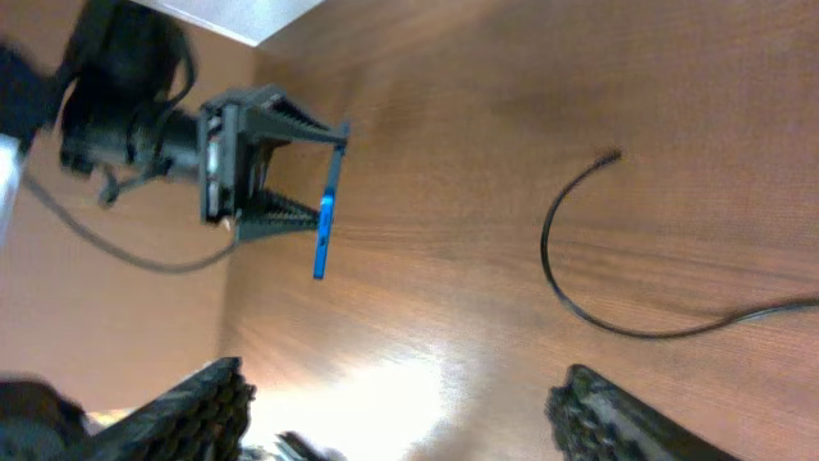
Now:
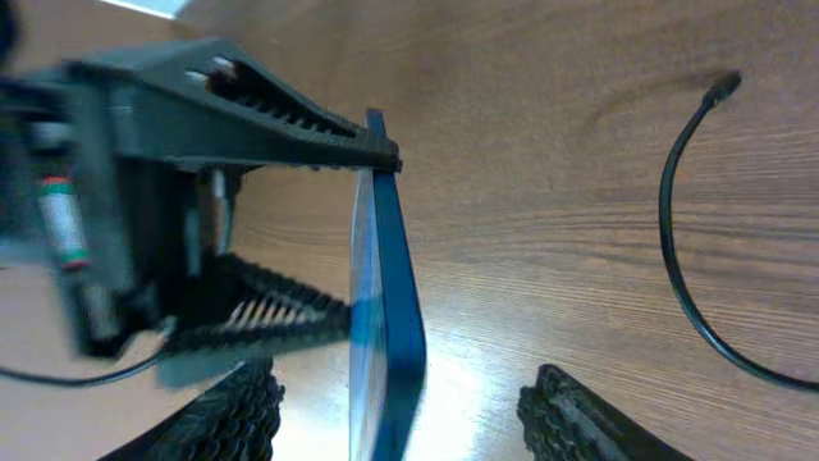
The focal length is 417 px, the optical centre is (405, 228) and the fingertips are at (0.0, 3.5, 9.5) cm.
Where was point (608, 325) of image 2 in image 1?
[534, 310]
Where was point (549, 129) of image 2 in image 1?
[514, 171]
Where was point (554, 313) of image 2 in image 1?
[501, 299]
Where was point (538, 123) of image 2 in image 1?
[507, 165]
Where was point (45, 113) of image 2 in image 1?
[215, 114]
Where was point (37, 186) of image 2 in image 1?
[207, 142]
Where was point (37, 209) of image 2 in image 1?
[205, 151]
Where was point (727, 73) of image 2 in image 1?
[612, 150]
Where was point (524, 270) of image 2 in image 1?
[485, 267]
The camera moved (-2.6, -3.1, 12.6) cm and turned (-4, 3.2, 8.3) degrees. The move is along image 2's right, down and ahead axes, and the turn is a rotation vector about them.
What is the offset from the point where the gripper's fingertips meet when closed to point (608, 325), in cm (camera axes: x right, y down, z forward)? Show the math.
Match in image 1: (534, 310)
Lens distortion: small
Without the rotation = (534, 310) rotated by (4, -3.2, -8.3) degrees = (516, 262)
Disparity in x = 516 − 608 = -92 px
Pixels from centre = 516 − 405 = 111 px
Depth = (focal length × move right − pixels from centre × move ahead) / disparity = (417 × (-2.6) − 111 × 12.6) / (-92) = (-1084.2 − 1398.6) / (-92) = -2482.8 / (-92) = 27.0 cm
Right of the camera = (x − centre x) × depth / focal length = (608 − 405) × 27.0 / 417 = 13.1 cm
Down from the camera = (y − centre y) × depth / focal length = (325 − 228) × 27.0 / 417 = 6.3 cm
From the fingertips = (right, down, depth) − fingertips = (13.1, 6.3, 27.0) − (0.0, 3.5, 9.5) = (13.1, 2.8, 17.5) cm
Between the fingers? no
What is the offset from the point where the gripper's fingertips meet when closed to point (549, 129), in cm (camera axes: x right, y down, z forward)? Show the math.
Match in image 1: (514, 171)
Lens distortion: small
Without the rotation = (514, 171) rotated by (4, -3.2, -8.3) degrees = (479, 128)
Disparity in x = 479 − 549 = -70 px
Pixels from centre = 479 − 405 = 74 px
Depth = (focal length × move right − pixels from centre × move ahead) / disparity = (417 × (-2.6) − 74 × 12.6) / (-70) = (-1084.2 − 932.4) / (-70) = -2016.6 / (-70) = 28.8 cm
Right of the camera = (x − centre x) × depth / focal length = (549 − 405) × 28.8 / 417 = 9.9 cm
Down from the camera = (y − centre y) × depth / focal length = (129 − 228) × 28.8 / 417 = -6.8 cm
From the fingertips = (right, down, depth) − fingertips = (9.9, -6.8, 28.8) − (0.0, 3.5, 9.5) = (9.9, -10.3, 19.3) cm
Between the fingers? no
